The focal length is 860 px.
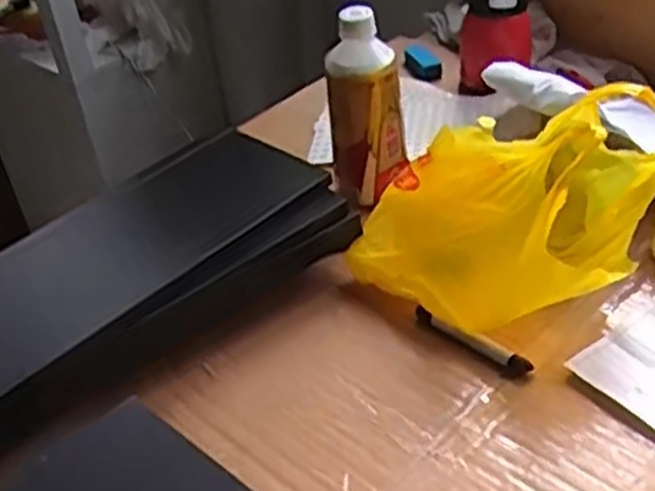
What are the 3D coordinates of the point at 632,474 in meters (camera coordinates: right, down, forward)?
(0.199, 0.150, 0.552)

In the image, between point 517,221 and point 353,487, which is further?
point 517,221

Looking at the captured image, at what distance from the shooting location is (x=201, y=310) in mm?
655

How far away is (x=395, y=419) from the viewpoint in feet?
2.01

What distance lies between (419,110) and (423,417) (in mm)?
443

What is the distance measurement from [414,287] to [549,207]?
0.508 feet

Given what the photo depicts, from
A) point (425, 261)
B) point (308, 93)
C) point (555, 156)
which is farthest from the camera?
point (308, 93)

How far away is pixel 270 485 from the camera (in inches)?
22.65

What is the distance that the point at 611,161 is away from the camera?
662 mm

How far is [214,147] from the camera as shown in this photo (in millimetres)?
756

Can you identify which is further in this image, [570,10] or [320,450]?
[570,10]

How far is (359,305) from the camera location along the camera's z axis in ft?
2.35

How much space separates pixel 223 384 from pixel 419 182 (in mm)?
228

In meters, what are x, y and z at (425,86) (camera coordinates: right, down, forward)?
(0.111, -0.180, 0.962)

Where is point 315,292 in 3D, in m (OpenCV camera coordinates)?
(-0.010, 0.039, 0.716)

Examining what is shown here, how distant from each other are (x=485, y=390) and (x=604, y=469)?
103 mm

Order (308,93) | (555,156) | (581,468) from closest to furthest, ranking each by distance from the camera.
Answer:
(581,468) < (555,156) < (308,93)

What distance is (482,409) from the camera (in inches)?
24.07

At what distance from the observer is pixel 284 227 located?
0.68 metres

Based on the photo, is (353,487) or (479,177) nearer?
(353,487)

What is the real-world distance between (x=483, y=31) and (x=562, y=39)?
0.453ft

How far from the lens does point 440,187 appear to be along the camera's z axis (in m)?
0.69

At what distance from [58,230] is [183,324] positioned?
14.5 centimetres
